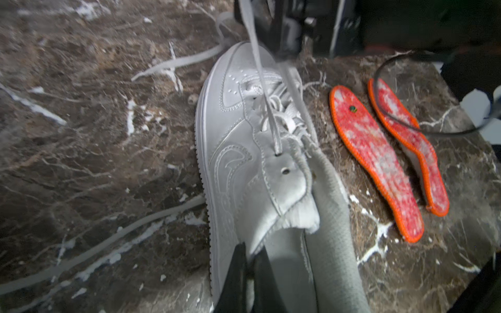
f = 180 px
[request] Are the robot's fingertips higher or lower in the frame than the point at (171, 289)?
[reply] higher
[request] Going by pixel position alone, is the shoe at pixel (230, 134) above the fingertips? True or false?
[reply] true
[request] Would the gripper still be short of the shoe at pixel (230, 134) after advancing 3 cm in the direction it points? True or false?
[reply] true
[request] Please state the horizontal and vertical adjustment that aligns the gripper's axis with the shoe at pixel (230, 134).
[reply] 1.2 cm left, then 3.8 cm up
